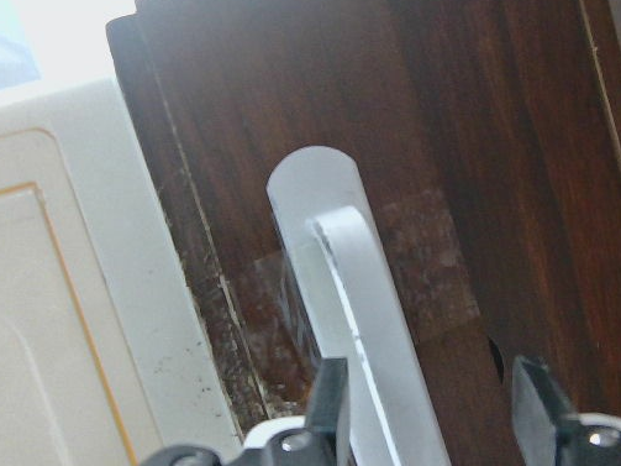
Along the camera's viewing axis, the white bar at (357, 300) is eighteen centimetres out.
From the wrist cam's viewpoint, getting the tool on the white bar at (357, 300) means going up.
The white bar at (357, 300) lies to the gripper's left.
